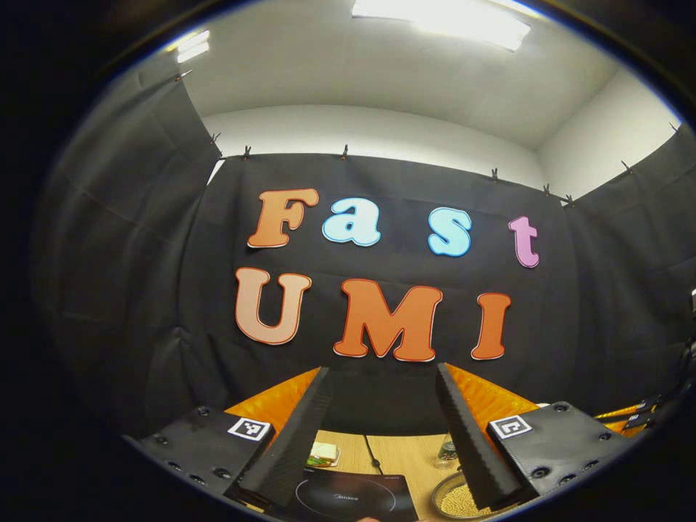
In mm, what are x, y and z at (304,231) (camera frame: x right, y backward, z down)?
(-171, -870, -128)

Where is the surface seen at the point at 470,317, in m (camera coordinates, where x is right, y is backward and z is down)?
(0.408, -0.676, 0.221)

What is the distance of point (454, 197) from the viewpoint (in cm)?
88.9

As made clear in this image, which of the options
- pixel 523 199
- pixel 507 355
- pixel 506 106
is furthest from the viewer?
pixel 506 106

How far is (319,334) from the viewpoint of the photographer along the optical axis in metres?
0.717

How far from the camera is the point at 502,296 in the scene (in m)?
0.688

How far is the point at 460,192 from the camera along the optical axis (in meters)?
0.901

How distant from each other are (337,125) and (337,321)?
83.59 inches

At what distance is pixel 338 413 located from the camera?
0.626 metres

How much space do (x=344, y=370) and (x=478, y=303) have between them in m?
0.528

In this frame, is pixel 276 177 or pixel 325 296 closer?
pixel 325 296

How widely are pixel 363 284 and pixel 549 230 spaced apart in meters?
0.934

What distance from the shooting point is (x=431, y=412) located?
59.1 cm

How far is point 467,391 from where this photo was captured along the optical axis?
9.4 centimetres

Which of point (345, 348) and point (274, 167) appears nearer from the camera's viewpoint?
point (345, 348)

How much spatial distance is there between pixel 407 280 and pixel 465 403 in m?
0.683

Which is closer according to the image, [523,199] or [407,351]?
[407,351]

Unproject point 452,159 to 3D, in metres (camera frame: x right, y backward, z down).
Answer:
(0.887, -1.694, -1.025)

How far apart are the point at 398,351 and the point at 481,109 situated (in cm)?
251.8

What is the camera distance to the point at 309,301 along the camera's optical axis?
756 millimetres

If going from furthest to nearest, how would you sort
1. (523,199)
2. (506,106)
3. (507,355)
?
1. (506,106)
2. (523,199)
3. (507,355)

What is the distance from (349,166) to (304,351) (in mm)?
915

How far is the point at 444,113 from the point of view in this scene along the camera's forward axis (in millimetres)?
1788
